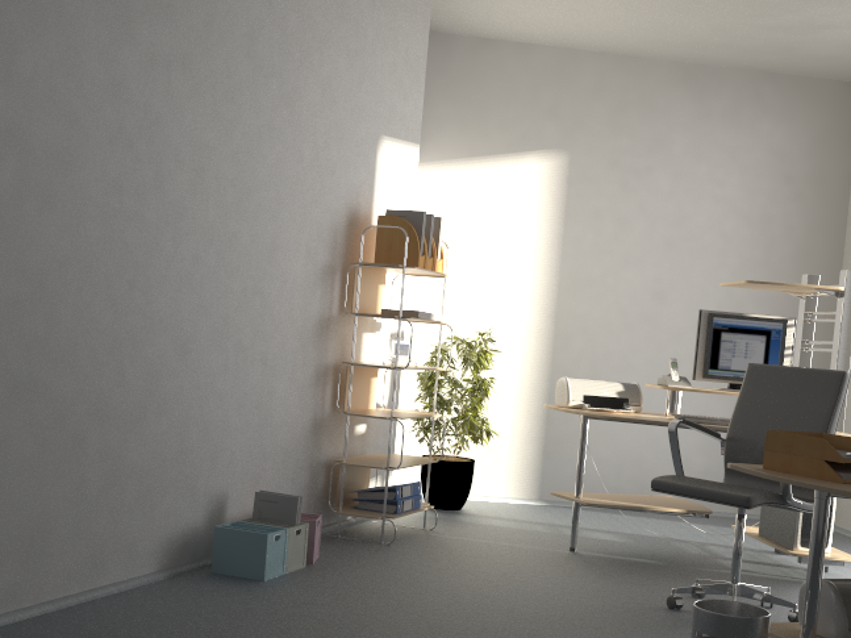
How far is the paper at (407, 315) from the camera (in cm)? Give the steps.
Opposite edges: (379, 312), (434, 316)
Actual span: about 28.7 cm
Span in pixels = sqrt((434 - 379)^2 + (316 - 312)^2) = 55 px
Focal length: about 1170 px
Depth = focal length * actual span / span in pixels = 1170 * 28.7 / 55 = 610.5 cm
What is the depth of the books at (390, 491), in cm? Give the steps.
Opposite edges: (356, 496), (421, 489)
Actual span: about 33.9 cm
Span in pixels = sqrt((421 - 356)^2 + (496 - 489)^2) = 65 px
Depth = focal length * actual span / span in pixels = 1170 * 33.9 / 65 = 610.2 cm
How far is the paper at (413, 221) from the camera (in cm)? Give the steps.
Opposite edges: (388, 209), (425, 253)
Actual span: about 29.5 cm
Span in pixels = sqrt((425 - 388)^2 + (253 - 209)^2) = 57 px
Depth = focal length * actual span / span in pixels = 1170 * 29.5 / 57 = 605.5 cm
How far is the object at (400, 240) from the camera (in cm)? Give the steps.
Opposite edges: (400, 215), (400, 266)
Actual span: about 25.9 cm
Span in pixels = 266 - 215 = 51 px
Depth = focal length * actual span / span in pixels = 1170 * 25.9 / 51 = 594.2 cm
